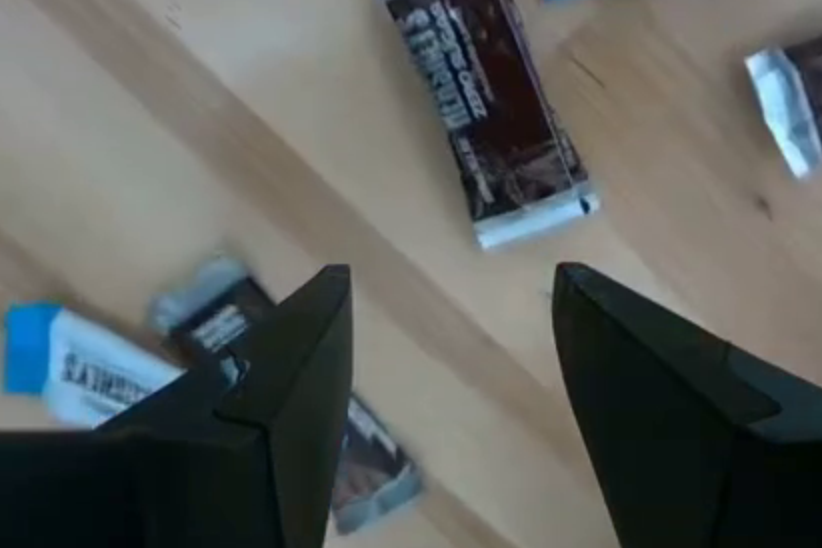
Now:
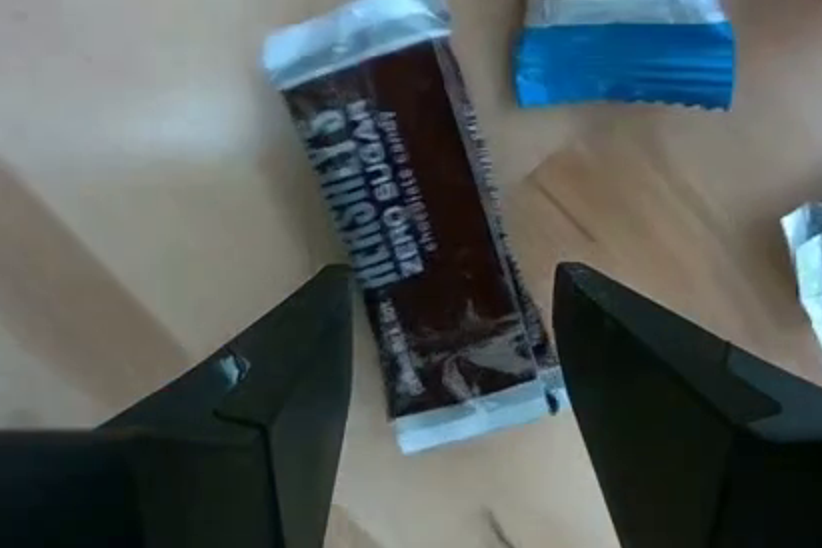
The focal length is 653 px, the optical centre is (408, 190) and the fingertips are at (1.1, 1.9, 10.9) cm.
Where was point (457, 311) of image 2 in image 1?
[512, 141]
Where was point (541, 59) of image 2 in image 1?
out of view
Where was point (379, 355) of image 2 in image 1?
[461, 178]
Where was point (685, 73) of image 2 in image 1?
out of view
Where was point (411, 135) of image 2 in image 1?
[472, 22]
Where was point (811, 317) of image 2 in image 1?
[774, 133]
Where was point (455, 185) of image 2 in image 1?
[505, 55]
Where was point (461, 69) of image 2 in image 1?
out of view
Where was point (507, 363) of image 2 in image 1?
[550, 177]
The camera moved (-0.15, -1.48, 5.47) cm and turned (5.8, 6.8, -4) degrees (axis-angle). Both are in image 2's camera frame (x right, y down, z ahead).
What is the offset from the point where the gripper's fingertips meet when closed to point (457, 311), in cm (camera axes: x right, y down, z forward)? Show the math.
Same point in image 1: (512, 141)
Lens distortion: small
With the camera's turn undone = (512, 141) rotated by (-5.8, -6.8, 4) degrees = (434, 212)
Parallax in y = 212 - 311 = -99 px
Pixels from centre = 212 - 190 = 22 px
Depth = (focal length * move down - pixels from centre * move ahead) / parallax = (653 * (-1.48) - 22 * 5.47) / (-99) = (-966.44 - 120.34) / (-99) = -1086.78 / (-99) = 11.0 cm
Right of the camera = (x - centre x) * depth / focal length = (457 - 408) * 11.0 / 653 = 0.8 cm
Down from the camera = (y - centre y) * depth / focal length = (311 - 190) * 11.0 / 653 = 2.0 cm
From the fingertips = (right, down, depth) - fingertips = (0.8, 2.0, 11.0) - (1.1, 1.9, 10.9) = (-0.3, 0.1, 0.1) cm
Between the fingers? yes
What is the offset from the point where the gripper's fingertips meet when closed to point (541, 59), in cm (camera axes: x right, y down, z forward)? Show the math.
Same point in image 1: out of view, so can't triangulate
Depth ~ 10.7 cm
Right of the camera = (x - centre x) * depth / focal length = (541 - 408) * 10.7 / 653 = 2.2 cm
Down from the camera = (y - centre y) * depth / focal length = (59 - 190) * 10.7 / 653 = -2.1 cm
From the fingertips = (right, down, depth) - fingertips = (2.2, -2.1, 10.7) - (1.1, 1.9, 10.9) = (1.1, -4.0, -0.2) cm
Between the fingers? no
